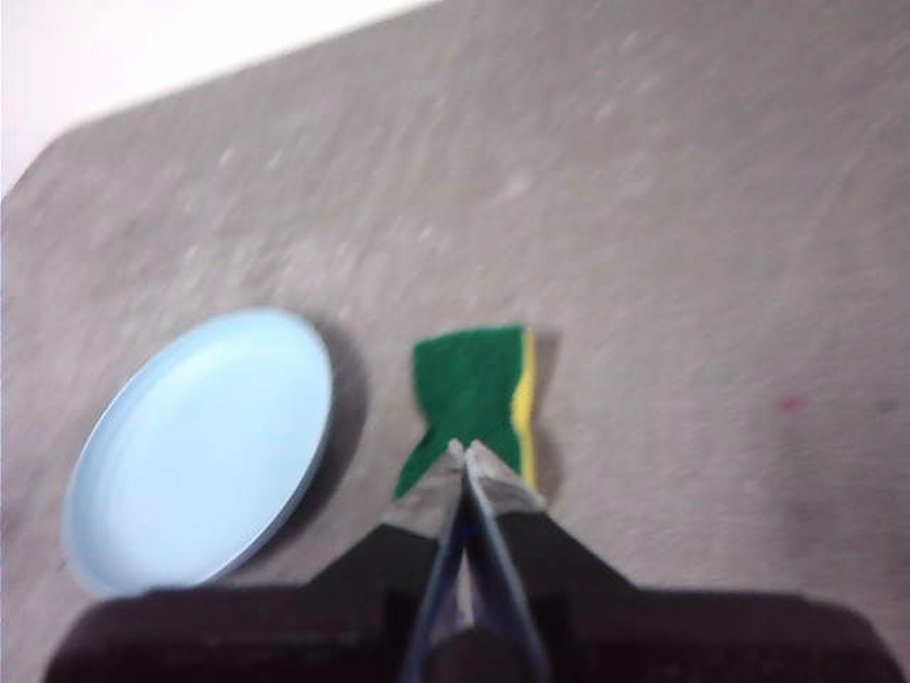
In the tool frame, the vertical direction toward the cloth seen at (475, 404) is down.
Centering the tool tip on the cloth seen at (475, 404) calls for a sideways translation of 5 mm right.
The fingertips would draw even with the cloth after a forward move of 174 mm.
